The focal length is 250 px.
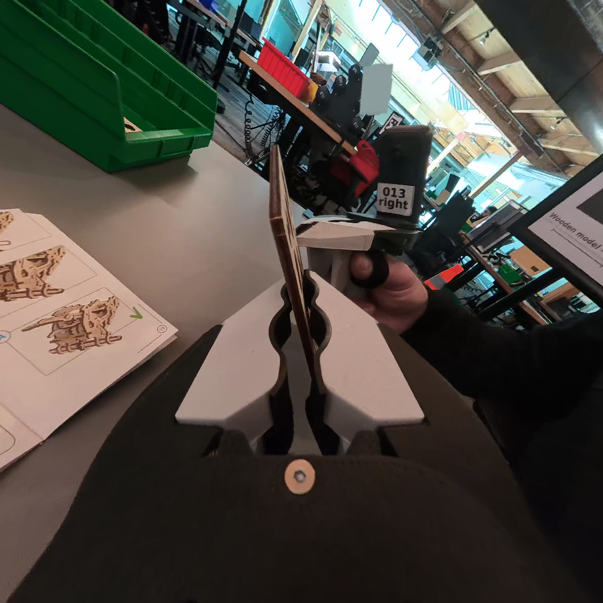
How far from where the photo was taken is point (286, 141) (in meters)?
1.487

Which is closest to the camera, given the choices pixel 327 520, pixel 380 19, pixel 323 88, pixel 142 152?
pixel 327 520

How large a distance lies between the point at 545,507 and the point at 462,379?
135mm

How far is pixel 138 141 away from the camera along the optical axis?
0.906 feet

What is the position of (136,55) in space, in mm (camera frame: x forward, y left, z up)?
(375, 245, 365)

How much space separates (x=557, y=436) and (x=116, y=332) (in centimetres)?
37.8

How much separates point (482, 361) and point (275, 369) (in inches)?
13.09

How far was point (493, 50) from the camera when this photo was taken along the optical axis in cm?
449.1

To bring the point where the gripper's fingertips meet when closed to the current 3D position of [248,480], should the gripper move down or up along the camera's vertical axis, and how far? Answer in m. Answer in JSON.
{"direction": "down", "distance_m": 0.050}

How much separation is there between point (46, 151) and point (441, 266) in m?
2.218

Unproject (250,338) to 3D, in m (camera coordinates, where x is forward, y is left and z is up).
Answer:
(0.088, 0.018, -0.013)

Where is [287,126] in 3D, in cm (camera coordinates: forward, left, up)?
(144.6, 8.0, 100.3)

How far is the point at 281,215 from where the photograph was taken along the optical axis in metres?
0.079

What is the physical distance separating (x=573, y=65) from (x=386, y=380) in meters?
4.866

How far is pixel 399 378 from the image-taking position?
74 mm

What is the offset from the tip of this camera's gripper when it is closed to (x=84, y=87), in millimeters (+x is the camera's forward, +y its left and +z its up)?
(82, 201, 182)

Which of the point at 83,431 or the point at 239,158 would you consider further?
the point at 239,158

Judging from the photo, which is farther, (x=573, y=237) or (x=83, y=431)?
(x=573, y=237)

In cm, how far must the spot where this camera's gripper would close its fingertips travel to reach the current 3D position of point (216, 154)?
47.6

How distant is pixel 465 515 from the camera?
0.044m

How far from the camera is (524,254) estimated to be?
2621 millimetres

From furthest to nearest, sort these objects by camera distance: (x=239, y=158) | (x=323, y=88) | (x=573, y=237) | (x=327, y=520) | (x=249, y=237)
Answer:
1. (x=239, y=158)
2. (x=323, y=88)
3. (x=573, y=237)
4. (x=249, y=237)
5. (x=327, y=520)

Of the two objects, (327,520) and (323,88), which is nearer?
(327,520)

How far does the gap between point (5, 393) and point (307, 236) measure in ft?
0.613

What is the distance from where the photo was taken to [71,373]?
14.7 centimetres

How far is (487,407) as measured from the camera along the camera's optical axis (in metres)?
0.312

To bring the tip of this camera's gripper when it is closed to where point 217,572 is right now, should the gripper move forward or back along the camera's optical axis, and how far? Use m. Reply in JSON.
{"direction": "back", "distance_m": 0.113}
